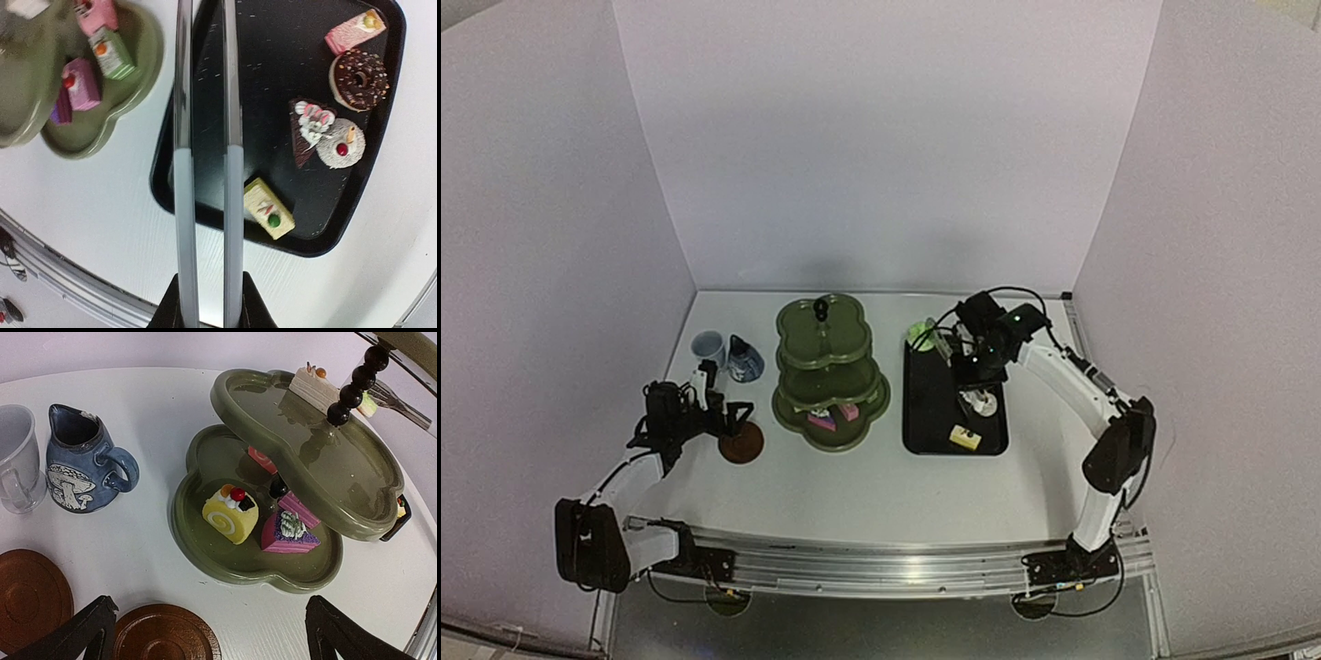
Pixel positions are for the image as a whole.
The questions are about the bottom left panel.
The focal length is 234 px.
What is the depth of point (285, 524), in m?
0.261
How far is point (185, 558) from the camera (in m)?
0.243
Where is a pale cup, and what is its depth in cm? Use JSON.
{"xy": [14, 458], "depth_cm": 14.3}
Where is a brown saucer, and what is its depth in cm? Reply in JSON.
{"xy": [164, 636], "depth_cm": 18.4}
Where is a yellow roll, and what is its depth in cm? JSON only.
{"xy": [230, 513], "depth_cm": 23.8}
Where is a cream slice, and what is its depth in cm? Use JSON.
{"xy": [310, 387], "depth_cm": 24.8}
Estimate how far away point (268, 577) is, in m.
0.248
